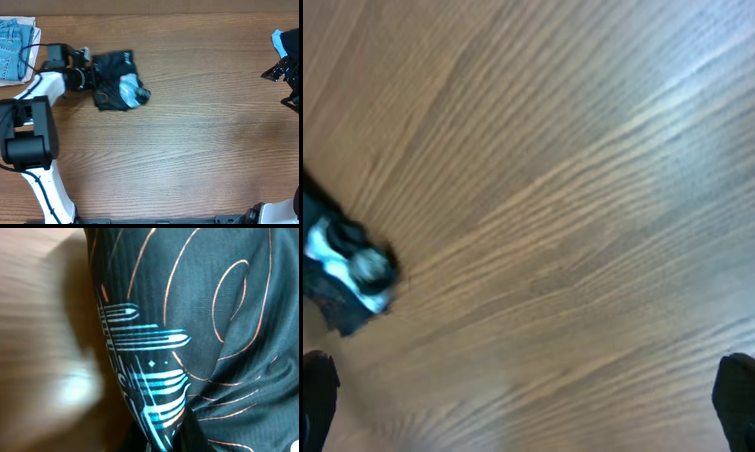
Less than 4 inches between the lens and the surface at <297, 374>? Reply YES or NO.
NO.

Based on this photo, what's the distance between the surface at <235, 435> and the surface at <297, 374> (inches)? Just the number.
3.1

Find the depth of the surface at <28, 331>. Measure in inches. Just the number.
3.5

